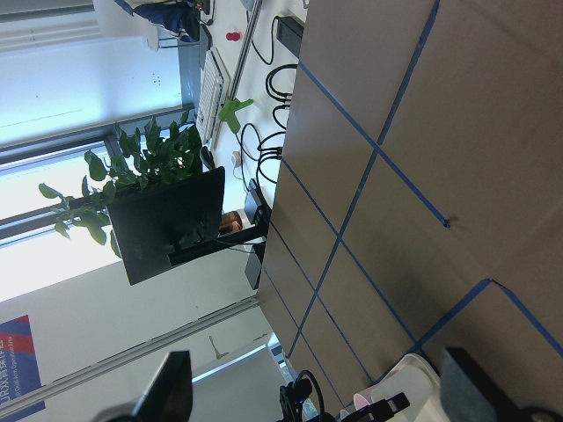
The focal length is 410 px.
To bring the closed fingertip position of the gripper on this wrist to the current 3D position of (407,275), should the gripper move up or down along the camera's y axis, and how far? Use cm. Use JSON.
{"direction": "down", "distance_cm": 4.6}

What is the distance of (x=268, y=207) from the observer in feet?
4.151

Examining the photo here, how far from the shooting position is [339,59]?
24.95 inches

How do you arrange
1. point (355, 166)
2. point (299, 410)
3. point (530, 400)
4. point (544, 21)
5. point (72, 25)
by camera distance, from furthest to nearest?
point (72, 25) → point (355, 166) → point (299, 410) → point (530, 400) → point (544, 21)

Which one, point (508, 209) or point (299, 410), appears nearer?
point (508, 209)

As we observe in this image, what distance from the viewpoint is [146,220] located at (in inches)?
43.79

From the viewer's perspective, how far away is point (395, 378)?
2.385 ft

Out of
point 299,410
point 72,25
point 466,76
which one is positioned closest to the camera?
point 466,76

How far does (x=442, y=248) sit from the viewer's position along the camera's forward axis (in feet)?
1.863

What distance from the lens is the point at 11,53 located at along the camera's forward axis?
3136mm

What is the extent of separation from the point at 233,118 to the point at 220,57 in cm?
24.7

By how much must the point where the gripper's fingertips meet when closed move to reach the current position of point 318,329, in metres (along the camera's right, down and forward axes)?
(0.078, 0.248, 0.897)

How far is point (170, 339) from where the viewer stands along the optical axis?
4.733ft

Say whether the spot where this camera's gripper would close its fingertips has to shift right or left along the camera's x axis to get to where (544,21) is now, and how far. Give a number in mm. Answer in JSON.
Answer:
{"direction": "right", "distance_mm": 222}

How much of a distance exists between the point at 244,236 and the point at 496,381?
0.856 metres

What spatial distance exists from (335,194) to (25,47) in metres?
3.401

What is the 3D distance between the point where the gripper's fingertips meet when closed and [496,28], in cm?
39.5

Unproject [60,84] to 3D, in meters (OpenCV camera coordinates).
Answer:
(-1.901, -1.076, 3.476)

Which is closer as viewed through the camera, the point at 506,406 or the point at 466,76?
the point at 506,406

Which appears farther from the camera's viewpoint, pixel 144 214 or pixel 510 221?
pixel 144 214

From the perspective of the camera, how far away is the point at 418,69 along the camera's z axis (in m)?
0.506

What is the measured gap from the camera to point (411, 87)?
52.6cm

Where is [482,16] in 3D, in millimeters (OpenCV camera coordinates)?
(201, -197, 412)

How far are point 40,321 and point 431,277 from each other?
8.285 feet

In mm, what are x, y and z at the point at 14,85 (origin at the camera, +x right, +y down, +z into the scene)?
(-2189, -1021, 3311)

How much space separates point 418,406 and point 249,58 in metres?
0.882
